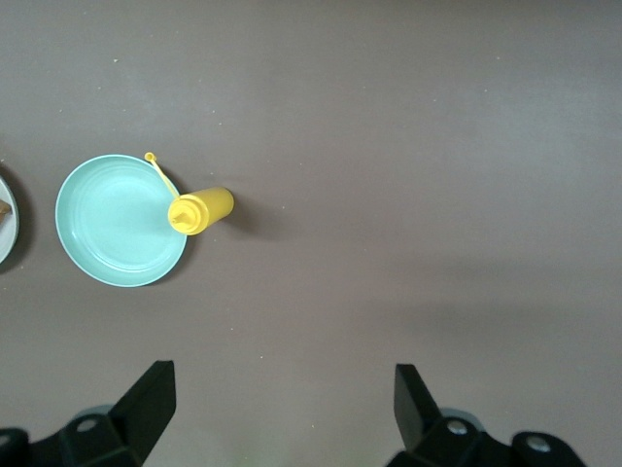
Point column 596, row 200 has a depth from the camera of 55.7 cm.
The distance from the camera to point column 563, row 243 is 56.9 cm.
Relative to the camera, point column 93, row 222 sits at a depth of 57.3 cm.
